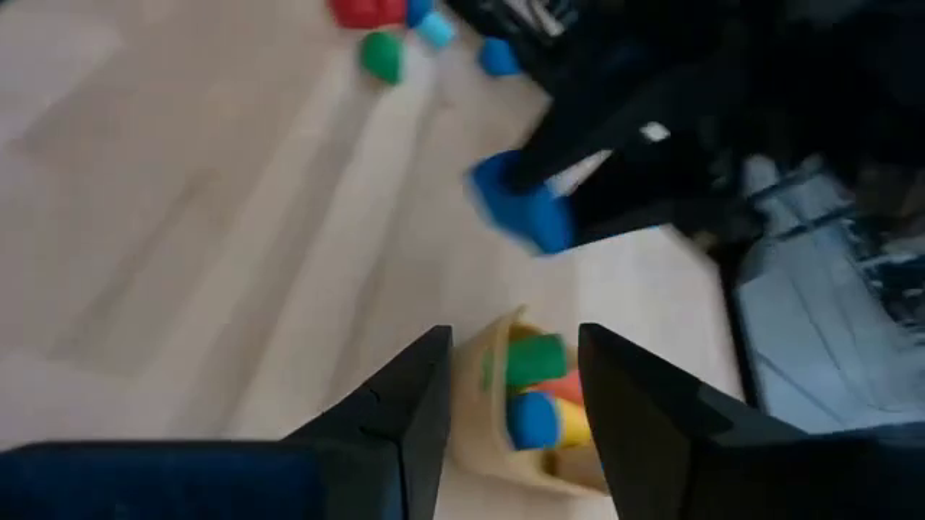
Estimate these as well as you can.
Passing an item from the spot of the green block at pixel (x=380, y=48) to the spot of the blue half-round block at pixel (x=535, y=432), which image direction does it move: left or right?
(A) right
(B) left
(A)
From the camera's view, the space between the blue half-round block at pixel (x=535, y=432) and the green block at pixel (x=380, y=48) lies on which side of the blue half-round block at pixel (x=535, y=432), right or left?
(A) right
(B) left
(B)
Is `depth(the green block at pixel (x=380, y=48)) - depth(the blue half-round block at pixel (x=535, y=432))` positive or negative?
(A) negative
(B) positive
(B)
If objects in the photo were listed from top to bottom, which of the blue half-round block at pixel (x=535, y=432) or the green block at pixel (x=380, y=48) would come later?
(A) the blue half-round block
(B) the green block
(A)
Which of the blue half-round block at pixel (x=535, y=432) or the green block at pixel (x=380, y=48) leaves more empty space between itself and the top of the image?
(A) the blue half-round block
(B) the green block
(A)
